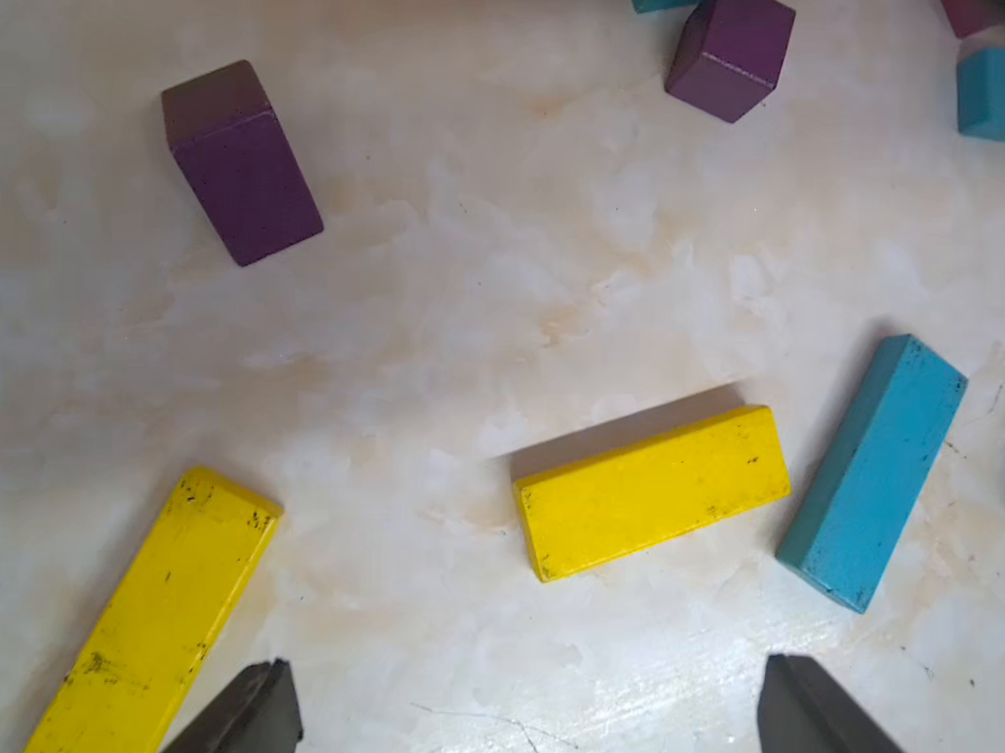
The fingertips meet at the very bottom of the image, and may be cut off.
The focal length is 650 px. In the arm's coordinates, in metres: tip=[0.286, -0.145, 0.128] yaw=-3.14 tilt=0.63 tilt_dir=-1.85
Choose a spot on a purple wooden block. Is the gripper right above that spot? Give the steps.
Purple wooden block: at (227, 143)
Where the gripper would land: (451, 551)
Gap right in the picture: about -0.067 m
Gap up in the picture: about 0.111 m
Picture right, in the arm's axes = (cos(yaw), sin(yaw)) = (cos(-3.14), sin(-3.14)) = (-1.000, -0.002)
Picture up, in the arm's axes = (-sin(yaw), cos(yaw)) = (0.002, -1.000)
Move = gap right * picture right + gap up * picture up = -0.067 * (-1.000, -0.002) + 0.111 * (0.002, -1.000) = (0.067, -0.111) m
Goal = tip + move = (0.286, -0.145) + (0.067, -0.111) = (0.353, -0.256) m
Distance to move = sqrt(0.067^2 + (-0.111)^2) = 0.130 m
Lined up (within 0.02 m)? 0.130 >= 0.02, so no
